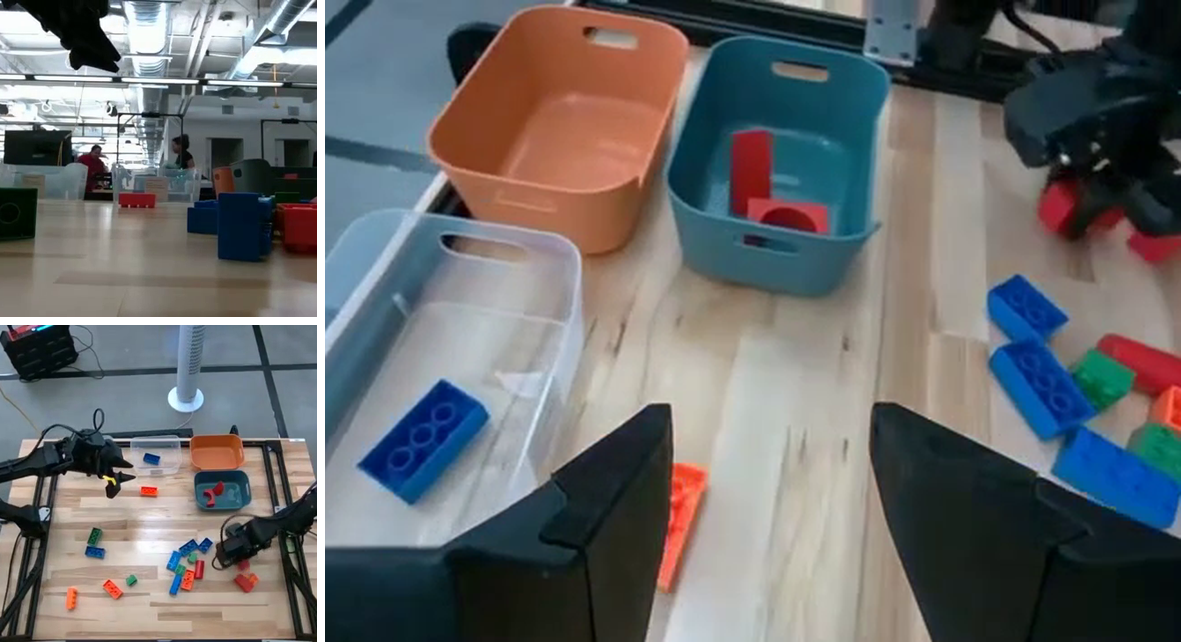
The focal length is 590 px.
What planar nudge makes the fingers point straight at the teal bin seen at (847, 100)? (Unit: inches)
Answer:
right: 3.9 and up: 2.8
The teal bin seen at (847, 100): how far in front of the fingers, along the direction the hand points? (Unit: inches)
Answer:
16.9
